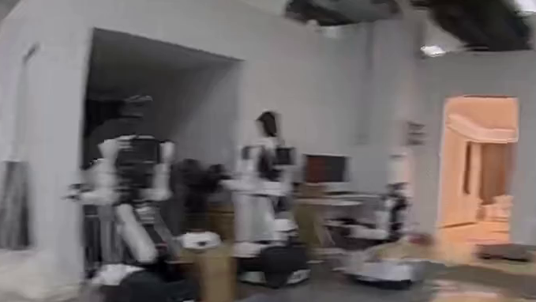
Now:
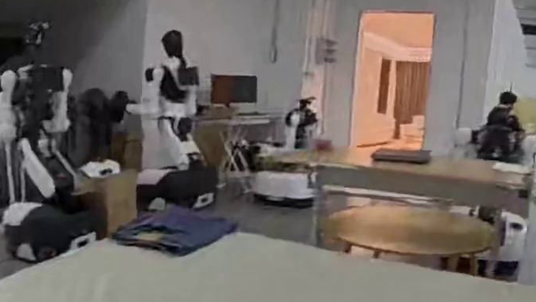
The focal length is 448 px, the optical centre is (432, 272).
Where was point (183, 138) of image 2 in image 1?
[279, 215]
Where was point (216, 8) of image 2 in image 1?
[307, 89]
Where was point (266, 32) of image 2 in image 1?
[355, 114]
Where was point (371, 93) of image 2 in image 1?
[456, 174]
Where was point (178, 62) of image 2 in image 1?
[274, 142]
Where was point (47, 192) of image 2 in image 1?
[146, 258]
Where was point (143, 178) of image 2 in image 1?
[239, 250]
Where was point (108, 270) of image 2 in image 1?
out of view
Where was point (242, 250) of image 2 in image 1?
out of view
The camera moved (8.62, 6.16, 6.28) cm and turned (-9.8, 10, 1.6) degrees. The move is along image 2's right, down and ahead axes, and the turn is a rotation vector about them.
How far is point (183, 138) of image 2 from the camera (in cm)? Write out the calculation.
Match in image 1: (279, 215)
Lens distortion: too large to triangulate
Depth ≈ 331.6 cm
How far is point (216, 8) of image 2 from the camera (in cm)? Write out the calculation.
Match in image 1: (307, 89)
Lens distortion: too large to triangulate
Depth ≈ 451.2 cm
